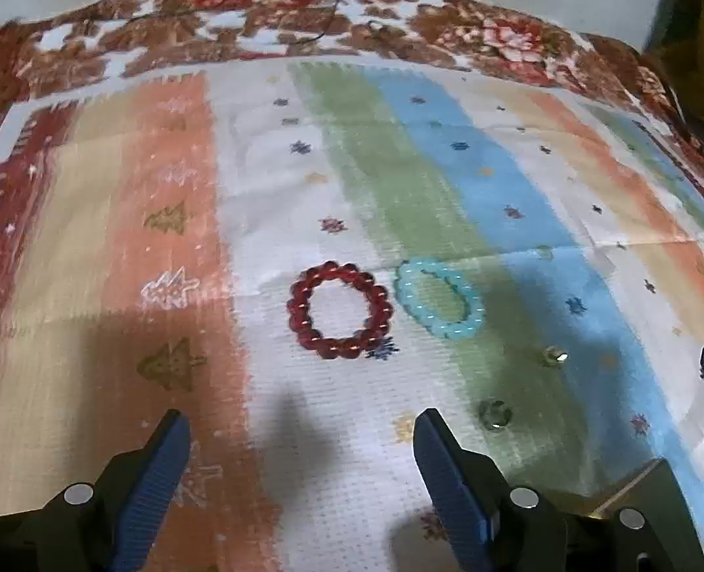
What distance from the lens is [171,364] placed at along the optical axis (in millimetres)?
225

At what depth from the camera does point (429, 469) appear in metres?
0.101

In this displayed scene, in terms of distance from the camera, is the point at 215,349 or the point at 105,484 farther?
the point at 215,349

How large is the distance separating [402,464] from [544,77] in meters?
0.906

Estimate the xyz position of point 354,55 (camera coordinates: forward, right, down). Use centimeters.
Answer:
(59.5, 1.4, -38.4)

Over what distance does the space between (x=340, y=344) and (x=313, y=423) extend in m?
0.057

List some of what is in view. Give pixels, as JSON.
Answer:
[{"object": "red bracelet", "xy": [338, 310]}]

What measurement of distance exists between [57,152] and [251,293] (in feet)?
1.026

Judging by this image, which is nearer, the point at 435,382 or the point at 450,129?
the point at 435,382

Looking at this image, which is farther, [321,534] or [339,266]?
[339,266]

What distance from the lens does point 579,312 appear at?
12.41 inches

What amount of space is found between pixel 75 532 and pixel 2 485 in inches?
7.45

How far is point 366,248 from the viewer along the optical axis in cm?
31.7

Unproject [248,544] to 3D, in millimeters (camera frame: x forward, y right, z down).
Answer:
(166, -48, 128)

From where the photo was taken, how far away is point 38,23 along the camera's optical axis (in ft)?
1.809

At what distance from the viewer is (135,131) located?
382 millimetres

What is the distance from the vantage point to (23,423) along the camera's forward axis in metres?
0.175

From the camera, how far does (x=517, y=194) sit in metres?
0.409
